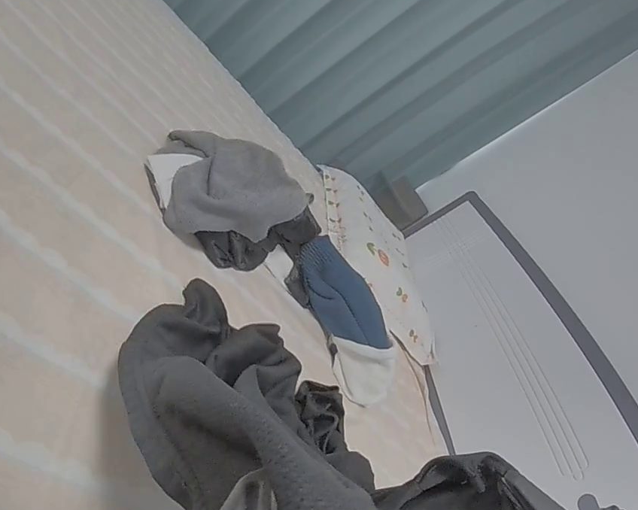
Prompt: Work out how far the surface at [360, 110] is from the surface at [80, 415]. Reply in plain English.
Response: About 162.1 cm, straight-line.

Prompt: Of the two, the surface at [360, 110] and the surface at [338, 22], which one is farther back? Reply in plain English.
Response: the surface at [360, 110]

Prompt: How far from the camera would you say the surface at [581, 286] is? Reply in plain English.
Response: About 97.6 cm from the camera.

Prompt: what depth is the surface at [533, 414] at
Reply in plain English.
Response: 81.7 cm or so.

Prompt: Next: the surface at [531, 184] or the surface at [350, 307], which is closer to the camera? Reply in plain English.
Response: the surface at [350, 307]

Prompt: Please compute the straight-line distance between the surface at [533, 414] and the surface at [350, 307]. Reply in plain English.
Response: Looks like 56.2 cm.

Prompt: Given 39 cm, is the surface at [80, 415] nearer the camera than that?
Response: yes

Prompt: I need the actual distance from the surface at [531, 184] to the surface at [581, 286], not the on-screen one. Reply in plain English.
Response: I get 53.7 cm.

